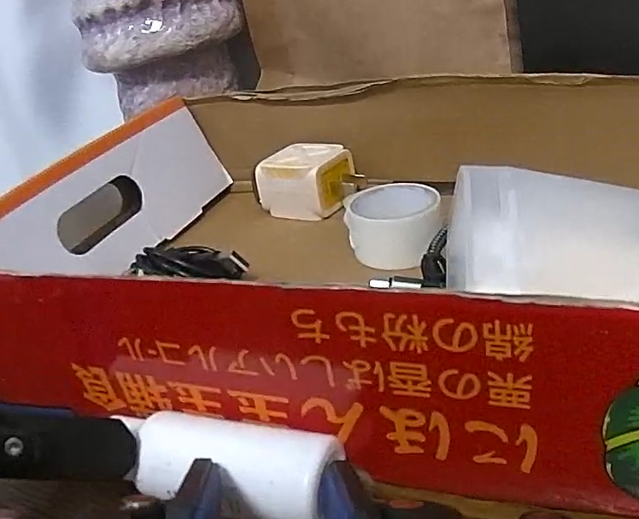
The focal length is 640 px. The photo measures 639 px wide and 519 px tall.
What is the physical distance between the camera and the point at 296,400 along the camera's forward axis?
17.1 cm

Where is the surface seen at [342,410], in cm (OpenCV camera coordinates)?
(0.7, 4.0, 16.7)

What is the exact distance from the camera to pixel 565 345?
13.0 centimetres

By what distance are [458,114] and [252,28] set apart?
21.4 cm

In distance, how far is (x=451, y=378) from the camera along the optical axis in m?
0.15

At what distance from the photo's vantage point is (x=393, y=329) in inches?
5.74

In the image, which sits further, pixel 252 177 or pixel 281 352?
pixel 252 177

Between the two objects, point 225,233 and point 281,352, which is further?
point 225,233

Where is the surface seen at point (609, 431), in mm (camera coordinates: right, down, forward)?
(70, 39, 137)

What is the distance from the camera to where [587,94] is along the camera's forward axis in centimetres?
30.6

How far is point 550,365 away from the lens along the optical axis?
134mm

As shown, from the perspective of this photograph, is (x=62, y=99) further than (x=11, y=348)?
Yes

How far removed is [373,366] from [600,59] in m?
0.27

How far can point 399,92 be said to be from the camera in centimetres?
34.9

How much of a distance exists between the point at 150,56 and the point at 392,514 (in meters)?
0.41

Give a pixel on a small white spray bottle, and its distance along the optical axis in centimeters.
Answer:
(260, 468), 14.2 centimeters

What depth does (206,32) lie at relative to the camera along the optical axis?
444 mm

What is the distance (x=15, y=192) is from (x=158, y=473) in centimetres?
18.0
